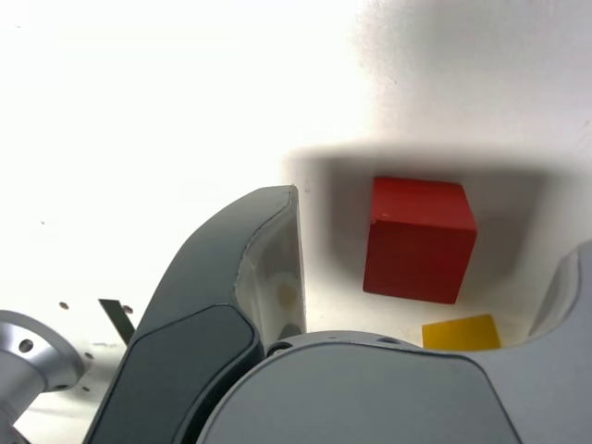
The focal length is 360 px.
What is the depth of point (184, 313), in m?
0.074
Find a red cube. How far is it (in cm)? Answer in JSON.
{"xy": [419, 240], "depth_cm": 14.5}
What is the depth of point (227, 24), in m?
0.152
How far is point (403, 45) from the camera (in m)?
0.141
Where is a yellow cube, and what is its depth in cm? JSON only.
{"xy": [462, 331], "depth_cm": 20.5}
